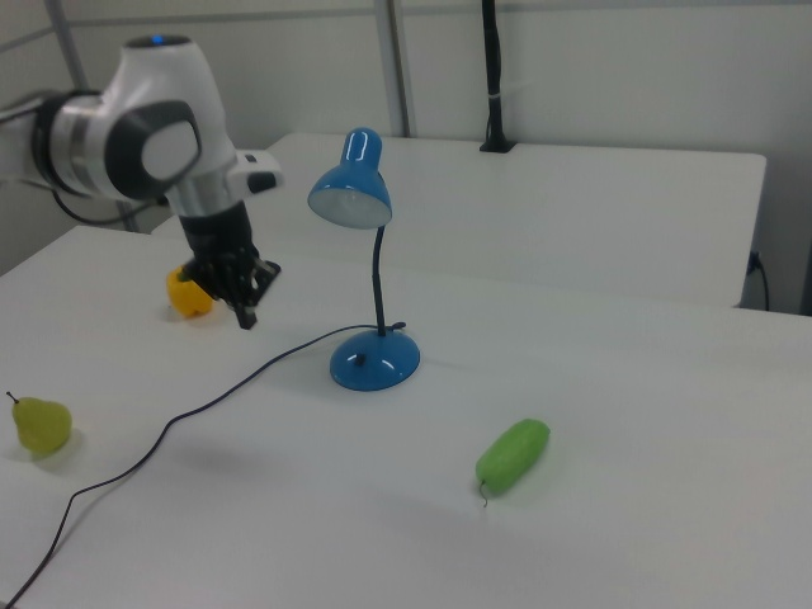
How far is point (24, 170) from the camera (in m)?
0.750
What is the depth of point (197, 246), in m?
0.874
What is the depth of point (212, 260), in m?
0.912
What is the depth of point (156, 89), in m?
0.739
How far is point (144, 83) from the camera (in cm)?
73.4
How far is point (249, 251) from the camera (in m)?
0.895
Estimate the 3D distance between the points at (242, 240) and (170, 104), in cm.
18.7
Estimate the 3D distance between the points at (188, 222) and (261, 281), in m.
0.108
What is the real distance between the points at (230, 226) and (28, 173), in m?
0.208
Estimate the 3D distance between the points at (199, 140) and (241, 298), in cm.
21.8
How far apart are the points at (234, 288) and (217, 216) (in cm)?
10.3
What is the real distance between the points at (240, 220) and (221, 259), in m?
0.063
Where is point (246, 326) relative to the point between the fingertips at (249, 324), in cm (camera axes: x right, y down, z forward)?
-0.1, 0.3, -1.3
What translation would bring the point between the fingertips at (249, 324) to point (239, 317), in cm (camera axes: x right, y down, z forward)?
-0.9, -0.8, -1.8
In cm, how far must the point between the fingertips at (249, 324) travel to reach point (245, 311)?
2.8
